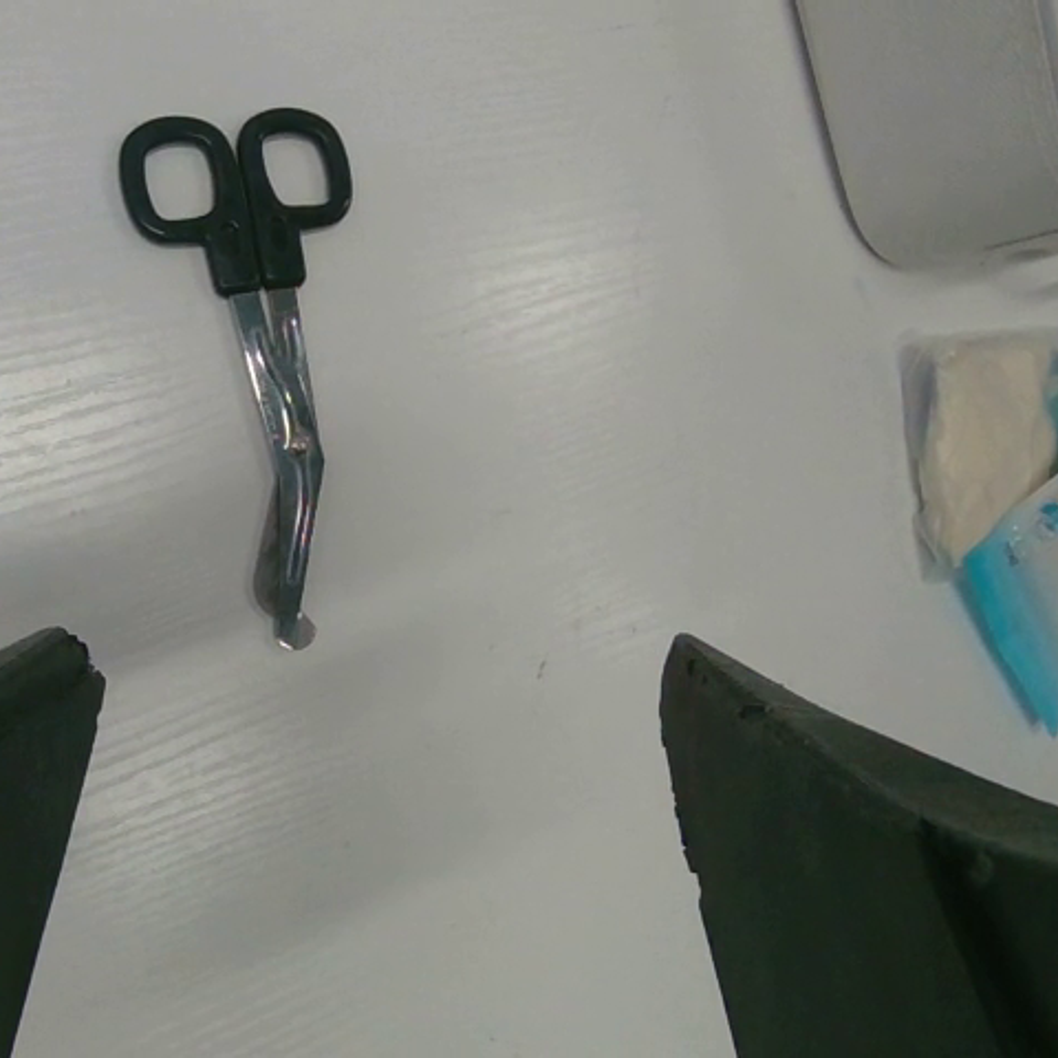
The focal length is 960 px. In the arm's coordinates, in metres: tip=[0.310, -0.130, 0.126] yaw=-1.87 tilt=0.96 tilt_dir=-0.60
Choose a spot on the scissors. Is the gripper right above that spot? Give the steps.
Scissors: at (250, 225)
Where the gripper would land: (221, 605)
Offset right in the image ~ 0.006 m
Offset up in the image ~ 0.102 m
Image right, in the arm's axes = (cos(yaw), sin(yaw)) = (cos(-1.87), sin(-1.87)) = (-0.295, -0.956)
Image up, in the arm's axes = (-sin(yaw), cos(yaw)) = (0.956, -0.295)
Move = offset right * image right + offset up * image up = 0.006 * (-0.295, -0.956) + 0.102 * (0.956, -0.295) = (0.096, -0.036) m
New position = tip + move = (0.310, -0.130) + (0.096, -0.036) = (0.406, -0.166) m
Length of the move = sqrt(0.096**2 + (-0.036)**2) = 0.103 m
Lined up (within 0.02 m)? 0.103 >= 0.02, so no
